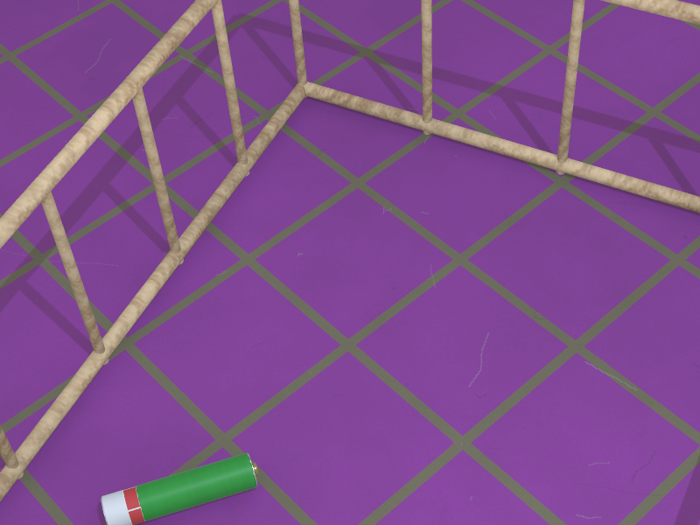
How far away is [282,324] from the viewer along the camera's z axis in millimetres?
402

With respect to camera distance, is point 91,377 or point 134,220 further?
point 134,220

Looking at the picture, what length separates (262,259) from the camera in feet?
1.38

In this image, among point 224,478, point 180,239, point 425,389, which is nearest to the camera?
point 224,478

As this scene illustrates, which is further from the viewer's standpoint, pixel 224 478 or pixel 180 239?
pixel 180 239

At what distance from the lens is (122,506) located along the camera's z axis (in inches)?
13.76

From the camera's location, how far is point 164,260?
16.32 inches

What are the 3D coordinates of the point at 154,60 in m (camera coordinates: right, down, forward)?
(-0.058, -0.060, 0.364)

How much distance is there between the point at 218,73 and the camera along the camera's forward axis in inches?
19.10

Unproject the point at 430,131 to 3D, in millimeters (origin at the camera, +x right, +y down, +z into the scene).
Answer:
(30, -48, 453)

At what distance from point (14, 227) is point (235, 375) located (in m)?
0.10

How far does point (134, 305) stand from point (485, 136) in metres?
0.14

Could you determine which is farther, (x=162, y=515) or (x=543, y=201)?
(x=543, y=201)

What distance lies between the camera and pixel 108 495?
0.35m

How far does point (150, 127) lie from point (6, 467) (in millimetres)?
110

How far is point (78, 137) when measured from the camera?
0.34 meters

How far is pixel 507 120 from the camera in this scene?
0.46m

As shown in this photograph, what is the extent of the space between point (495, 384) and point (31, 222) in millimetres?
176

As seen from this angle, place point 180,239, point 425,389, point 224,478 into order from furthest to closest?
point 180,239
point 425,389
point 224,478

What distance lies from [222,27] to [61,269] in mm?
101

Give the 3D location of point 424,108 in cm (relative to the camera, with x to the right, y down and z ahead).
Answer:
(2.7, -5.6, 44.6)

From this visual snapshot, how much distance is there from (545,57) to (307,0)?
0.10m

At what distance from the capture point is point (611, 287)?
40.4cm
